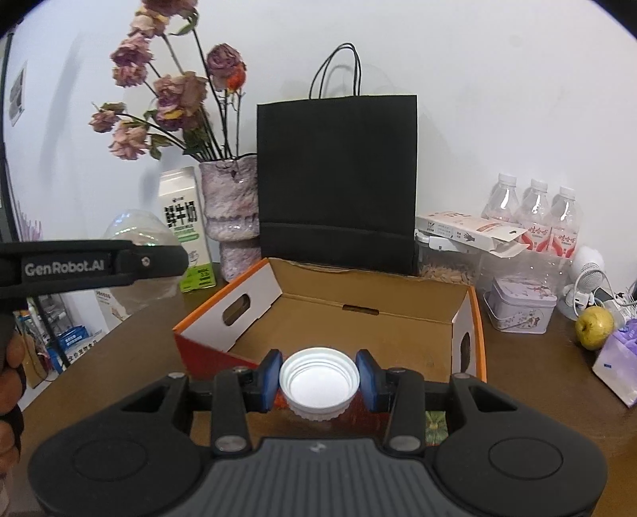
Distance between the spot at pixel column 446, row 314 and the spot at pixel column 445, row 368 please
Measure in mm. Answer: 100
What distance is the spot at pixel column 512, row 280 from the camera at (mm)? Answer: 411
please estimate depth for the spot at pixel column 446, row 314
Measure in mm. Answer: 414
